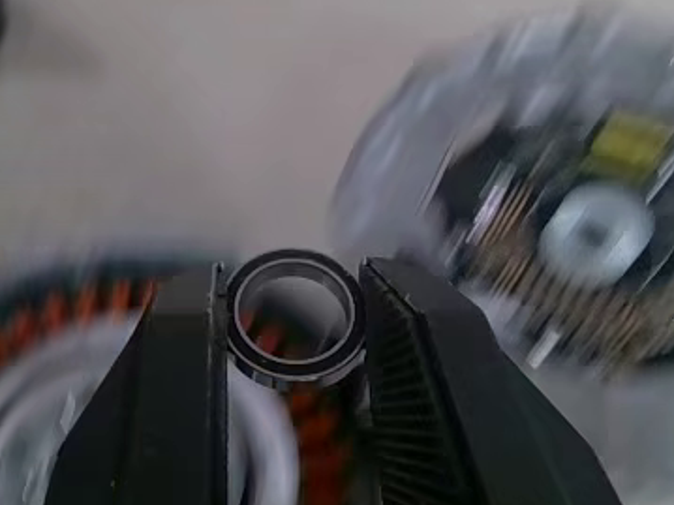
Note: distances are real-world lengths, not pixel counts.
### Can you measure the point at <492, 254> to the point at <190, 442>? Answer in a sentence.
The distance separating the point at <492, 254> and the point at <190, 442> is roughly 8.0 centimetres.

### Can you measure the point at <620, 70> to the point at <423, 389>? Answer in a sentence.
The distance separating the point at <620, 70> and the point at <423, 389> is roughly 9.4 centimetres.

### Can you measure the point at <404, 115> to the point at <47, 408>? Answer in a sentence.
The distance separating the point at <404, 115> and the point at <47, 408> is roughly 8.4 centimetres.

